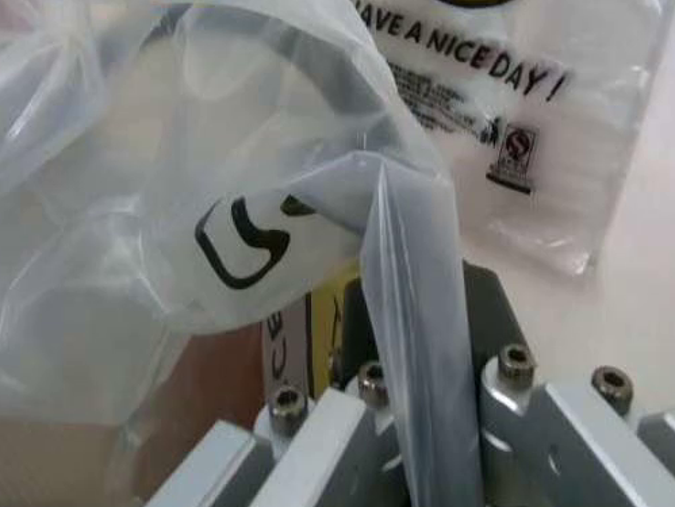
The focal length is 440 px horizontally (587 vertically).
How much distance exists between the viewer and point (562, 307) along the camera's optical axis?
0.388 meters

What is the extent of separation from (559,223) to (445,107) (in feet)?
0.397

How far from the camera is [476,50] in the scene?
0.346m

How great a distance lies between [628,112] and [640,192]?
1.95 inches

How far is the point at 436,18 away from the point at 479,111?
0.067m

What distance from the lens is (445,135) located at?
1.265 ft

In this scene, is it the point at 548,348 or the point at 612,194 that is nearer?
the point at 612,194

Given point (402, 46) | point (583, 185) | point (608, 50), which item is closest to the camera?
point (608, 50)

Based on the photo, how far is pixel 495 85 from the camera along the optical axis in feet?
1.130

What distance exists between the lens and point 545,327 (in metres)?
0.405

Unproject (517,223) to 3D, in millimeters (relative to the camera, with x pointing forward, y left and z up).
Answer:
(374, -157, 20)

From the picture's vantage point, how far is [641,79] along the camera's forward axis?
293 mm

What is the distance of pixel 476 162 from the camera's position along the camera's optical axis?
373mm

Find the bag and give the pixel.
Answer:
(204,203)

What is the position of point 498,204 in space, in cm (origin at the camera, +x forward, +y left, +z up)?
(37.5, -14.1, 3.2)

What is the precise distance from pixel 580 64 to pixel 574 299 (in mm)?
156

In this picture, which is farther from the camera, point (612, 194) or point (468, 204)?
point (468, 204)

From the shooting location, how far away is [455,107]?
1.224 ft
